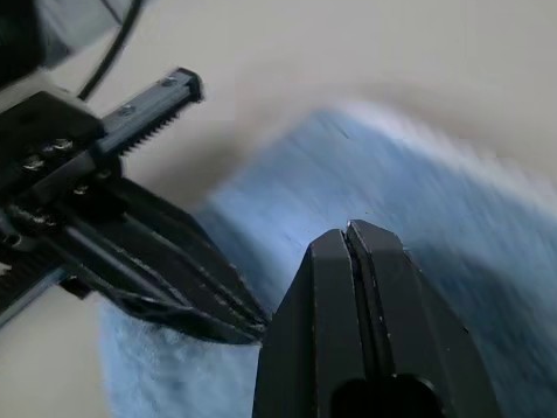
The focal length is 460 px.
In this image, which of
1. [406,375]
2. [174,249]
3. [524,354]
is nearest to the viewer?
[406,375]

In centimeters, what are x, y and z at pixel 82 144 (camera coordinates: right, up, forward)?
(-6.2, 2.0, 14.9)

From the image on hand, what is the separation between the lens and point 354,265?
0.08 metres

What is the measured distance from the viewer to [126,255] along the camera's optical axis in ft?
0.44

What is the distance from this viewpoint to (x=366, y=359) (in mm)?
61

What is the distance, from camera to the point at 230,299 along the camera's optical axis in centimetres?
12.1

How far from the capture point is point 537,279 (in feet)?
0.35

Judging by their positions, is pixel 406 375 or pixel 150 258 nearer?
pixel 406 375

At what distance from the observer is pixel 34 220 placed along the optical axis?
142 millimetres

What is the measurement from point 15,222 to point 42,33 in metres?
0.06

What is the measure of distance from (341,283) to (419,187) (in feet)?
0.28

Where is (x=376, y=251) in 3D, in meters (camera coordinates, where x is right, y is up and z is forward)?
(0.016, -0.007, 0.077)

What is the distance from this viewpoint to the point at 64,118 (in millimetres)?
149

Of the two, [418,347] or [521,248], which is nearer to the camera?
[418,347]

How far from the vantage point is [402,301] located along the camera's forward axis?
0.07 m

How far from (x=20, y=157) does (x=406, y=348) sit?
12.7 cm

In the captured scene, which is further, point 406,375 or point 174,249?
point 174,249

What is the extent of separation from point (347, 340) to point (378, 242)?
0.02 meters

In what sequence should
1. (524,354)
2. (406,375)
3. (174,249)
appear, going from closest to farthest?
(406,375)
(524,354)
(174,249)

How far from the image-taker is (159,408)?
13.7 cm

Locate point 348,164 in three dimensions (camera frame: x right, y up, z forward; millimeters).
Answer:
(26, 17, 169)

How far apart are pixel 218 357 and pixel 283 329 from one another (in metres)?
0.07
